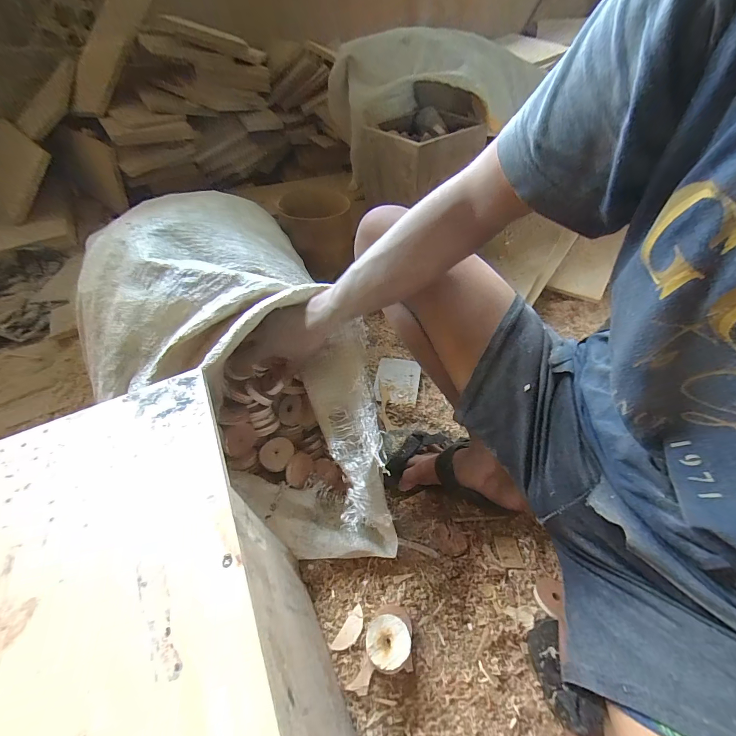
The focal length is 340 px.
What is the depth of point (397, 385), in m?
0.699
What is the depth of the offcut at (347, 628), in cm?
44.5
